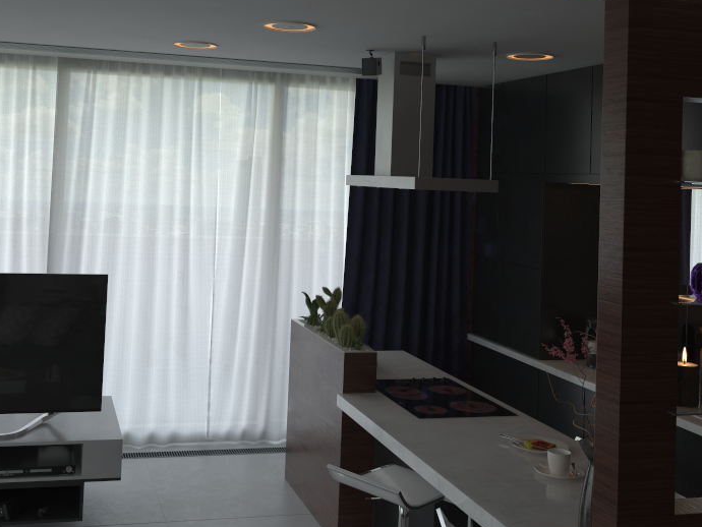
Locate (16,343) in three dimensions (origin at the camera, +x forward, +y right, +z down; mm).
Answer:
(4535, -1686, 405)

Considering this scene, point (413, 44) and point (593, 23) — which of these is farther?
point (413, 44)

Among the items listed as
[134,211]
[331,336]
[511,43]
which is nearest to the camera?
[511,43]

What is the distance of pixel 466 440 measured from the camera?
3.98 m

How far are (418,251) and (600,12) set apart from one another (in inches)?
123

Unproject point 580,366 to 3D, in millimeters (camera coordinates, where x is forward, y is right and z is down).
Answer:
(5702, 1381, 608)

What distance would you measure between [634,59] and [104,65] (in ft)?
13.8

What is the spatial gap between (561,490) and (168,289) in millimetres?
3360

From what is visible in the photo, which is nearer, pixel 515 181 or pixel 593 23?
pixel 593 23

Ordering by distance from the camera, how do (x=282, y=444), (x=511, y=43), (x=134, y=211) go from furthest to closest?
1. (x=282, y=444)
2. (x=134, y=211)
3. (x=511, y=43)

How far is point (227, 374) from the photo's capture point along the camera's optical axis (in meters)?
6.24

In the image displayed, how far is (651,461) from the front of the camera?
8.36ft

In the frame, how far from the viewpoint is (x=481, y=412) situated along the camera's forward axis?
4440 mm

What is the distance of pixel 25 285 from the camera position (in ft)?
14.8

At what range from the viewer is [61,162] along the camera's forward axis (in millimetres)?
5754

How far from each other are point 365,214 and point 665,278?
13.2 feet

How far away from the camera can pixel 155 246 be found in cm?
600

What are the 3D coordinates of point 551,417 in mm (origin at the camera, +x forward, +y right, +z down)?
(5706, 1201, 909)

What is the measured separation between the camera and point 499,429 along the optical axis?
13.7 feet

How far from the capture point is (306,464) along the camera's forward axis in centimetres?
526

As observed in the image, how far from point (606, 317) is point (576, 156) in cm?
302

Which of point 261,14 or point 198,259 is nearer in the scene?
point 261,14

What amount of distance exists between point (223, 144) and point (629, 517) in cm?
417
